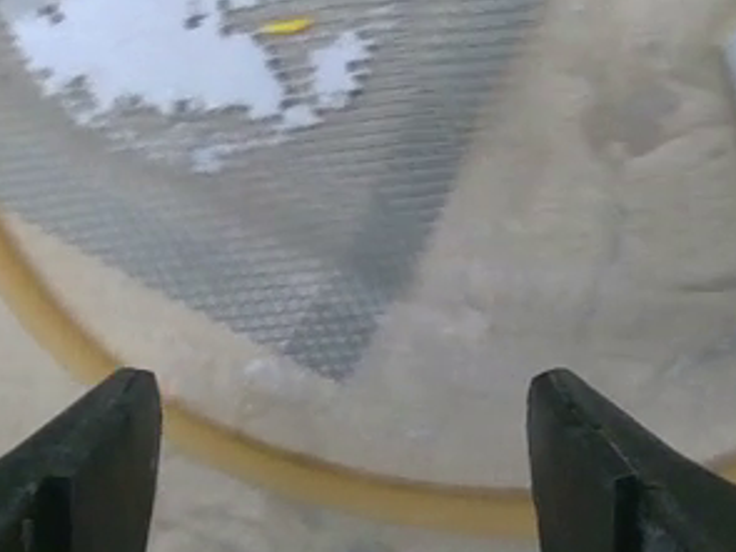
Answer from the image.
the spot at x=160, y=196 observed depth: 21.4 centimetres
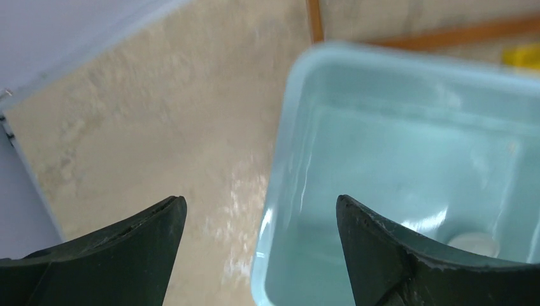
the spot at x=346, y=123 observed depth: 33.7 centimetres
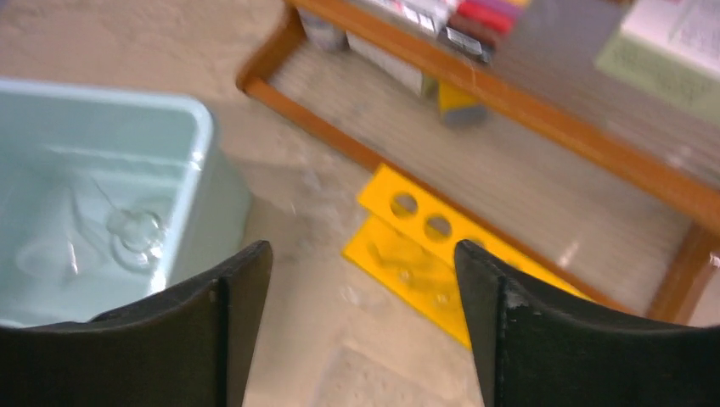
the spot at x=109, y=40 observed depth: 48.9 centimetres
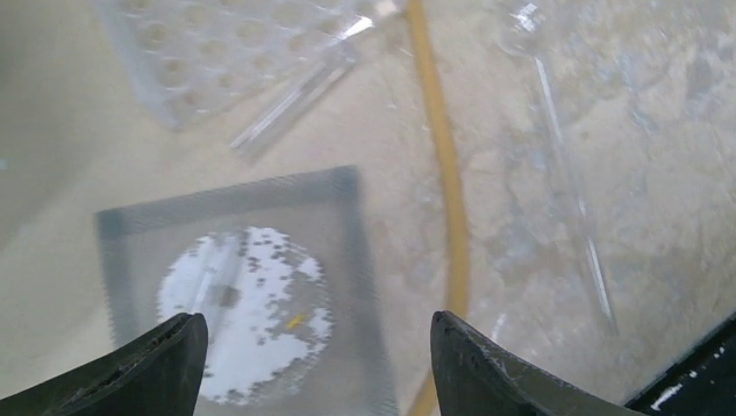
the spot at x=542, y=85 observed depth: 25.4 centimetres
